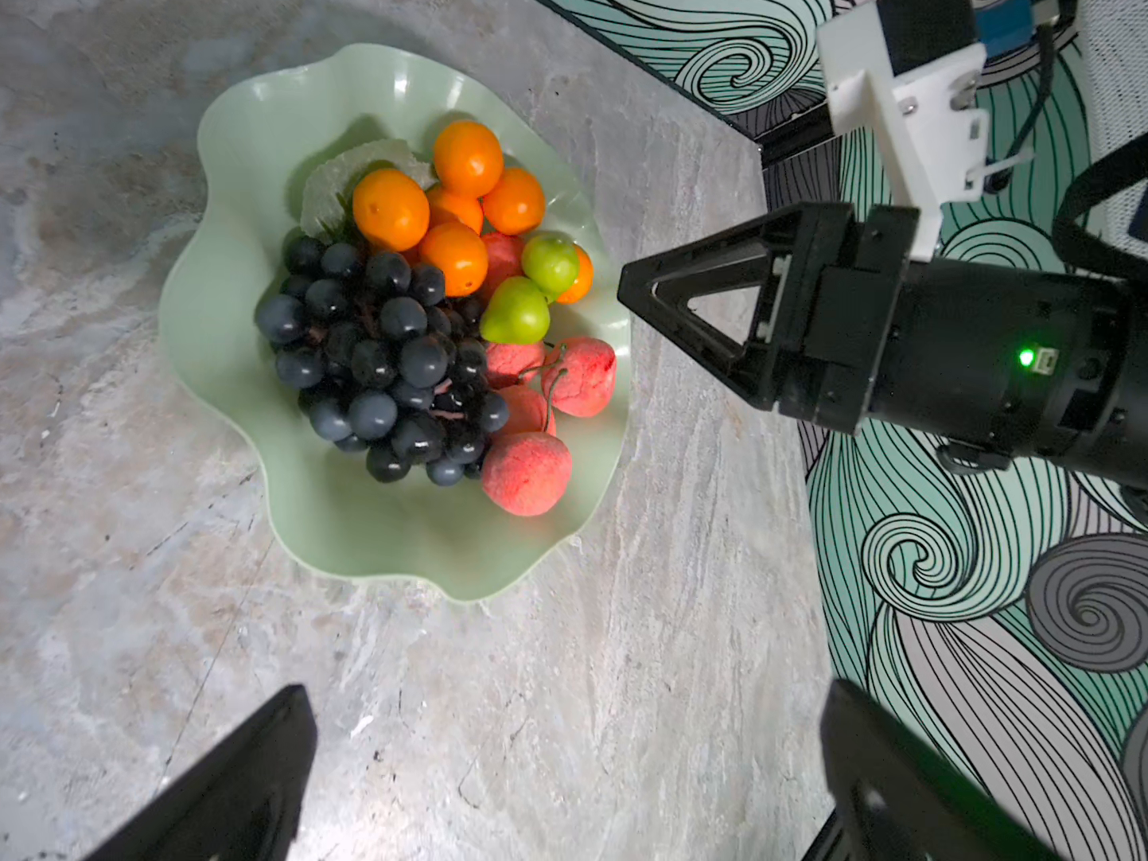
Would someone be mistaken to describe the orange seen at [467, 150] as smaller than the part-filled fruit bowl seen at [387, 293]?
Answer:
No
Would a sleeve tailored to the orange seen at [467, 150] be too loose on the part-filled fruit bowl seen at [387, 293]?
Answer:
No
Which side edge of the image is the mint-green fruit bowl seen at [356, 528] not close to, left or right?
Answer:
Right
